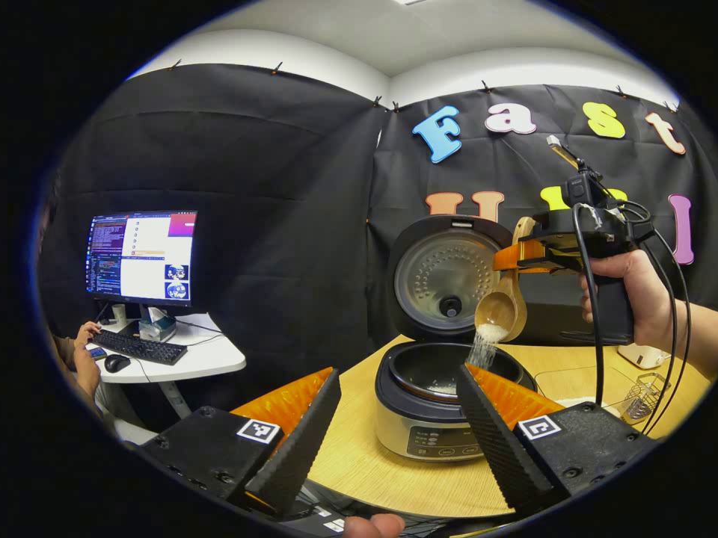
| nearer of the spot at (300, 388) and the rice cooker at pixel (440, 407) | spot at (300, 388) |
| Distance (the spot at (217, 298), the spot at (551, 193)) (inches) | 50.6 |
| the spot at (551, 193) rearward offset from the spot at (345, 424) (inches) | 9.2 |
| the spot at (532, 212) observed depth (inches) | 25.4 |
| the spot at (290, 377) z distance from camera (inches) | 35.8 |
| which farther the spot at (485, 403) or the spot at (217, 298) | spot at (217, 298) |
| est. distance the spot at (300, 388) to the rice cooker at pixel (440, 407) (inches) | 7.0 |
